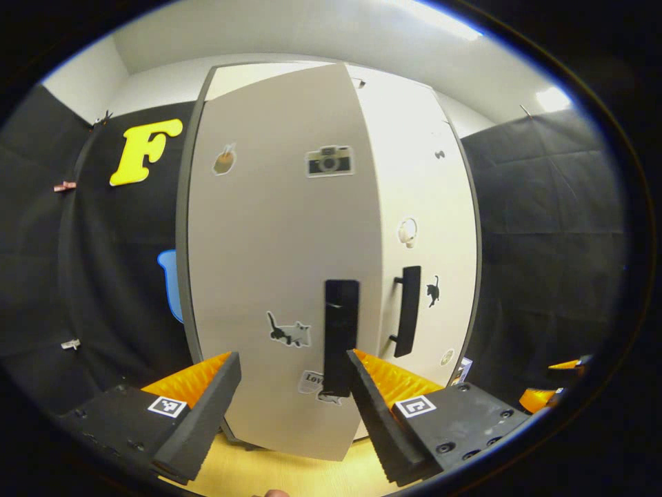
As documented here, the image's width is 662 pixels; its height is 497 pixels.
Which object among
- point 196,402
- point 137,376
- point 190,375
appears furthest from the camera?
point 137,376

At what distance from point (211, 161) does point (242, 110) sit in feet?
0.326

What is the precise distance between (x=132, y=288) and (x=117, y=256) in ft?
0.473

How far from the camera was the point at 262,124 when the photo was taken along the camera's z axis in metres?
0.229

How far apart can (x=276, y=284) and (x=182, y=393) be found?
0.532 ft

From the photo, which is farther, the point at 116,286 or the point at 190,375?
the point at 116,286

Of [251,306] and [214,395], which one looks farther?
[251,306]

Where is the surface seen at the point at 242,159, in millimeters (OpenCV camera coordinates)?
(-105, -125, 235)

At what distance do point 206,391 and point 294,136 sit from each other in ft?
0.884

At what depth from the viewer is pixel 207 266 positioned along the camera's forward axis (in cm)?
24.9

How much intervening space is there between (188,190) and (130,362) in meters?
0.840

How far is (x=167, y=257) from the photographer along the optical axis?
1.854 ft

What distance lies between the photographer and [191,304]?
0.258 metres

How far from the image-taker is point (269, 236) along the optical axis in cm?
22.5

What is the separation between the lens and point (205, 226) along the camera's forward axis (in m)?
0.250

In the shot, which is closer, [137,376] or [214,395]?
[214,395]

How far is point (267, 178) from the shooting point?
226 millimetres

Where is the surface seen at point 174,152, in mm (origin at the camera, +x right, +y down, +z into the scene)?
(-550, -407, 579)

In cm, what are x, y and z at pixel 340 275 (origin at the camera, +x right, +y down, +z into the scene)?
(1.0, 2.9, 20.8)

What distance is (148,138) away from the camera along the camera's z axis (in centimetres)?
53.4

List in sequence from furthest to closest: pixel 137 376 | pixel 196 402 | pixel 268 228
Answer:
pixel 137 376, pixel 268 228, pixel 196 402

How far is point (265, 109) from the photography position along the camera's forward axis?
228mm

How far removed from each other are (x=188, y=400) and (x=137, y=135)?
103.1cm
